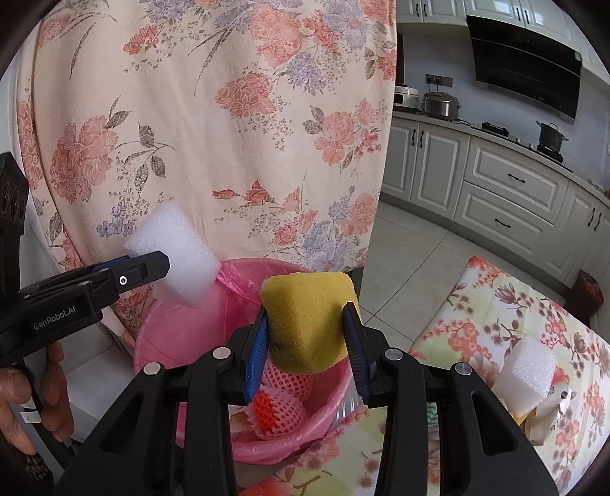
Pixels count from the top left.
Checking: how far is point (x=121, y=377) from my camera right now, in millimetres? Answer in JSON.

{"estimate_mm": 267}

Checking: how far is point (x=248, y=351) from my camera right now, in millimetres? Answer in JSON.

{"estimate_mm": 80}

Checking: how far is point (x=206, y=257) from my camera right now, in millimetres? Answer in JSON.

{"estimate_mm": 188}

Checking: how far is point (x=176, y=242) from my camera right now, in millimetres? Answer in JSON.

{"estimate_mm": 160}

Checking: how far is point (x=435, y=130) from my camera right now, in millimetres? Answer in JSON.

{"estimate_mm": 1254}

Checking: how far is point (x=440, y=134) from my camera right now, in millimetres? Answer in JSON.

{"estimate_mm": 1242}

